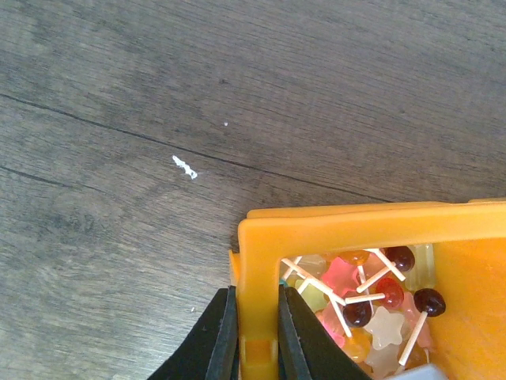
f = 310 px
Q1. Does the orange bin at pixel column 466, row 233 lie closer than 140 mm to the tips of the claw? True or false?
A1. true

